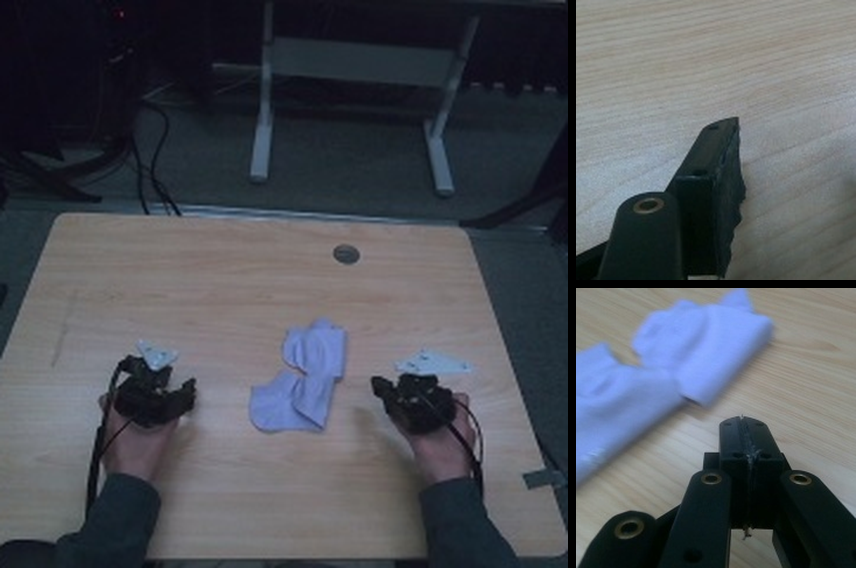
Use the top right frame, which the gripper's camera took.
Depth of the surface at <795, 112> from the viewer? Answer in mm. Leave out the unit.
119
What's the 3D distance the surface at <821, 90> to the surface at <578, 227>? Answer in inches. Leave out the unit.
3.6
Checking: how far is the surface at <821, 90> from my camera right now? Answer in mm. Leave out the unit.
121
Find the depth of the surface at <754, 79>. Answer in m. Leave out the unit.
0.126
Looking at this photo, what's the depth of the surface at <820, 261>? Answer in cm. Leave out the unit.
9.7
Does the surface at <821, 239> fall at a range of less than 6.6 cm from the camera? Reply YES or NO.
NO
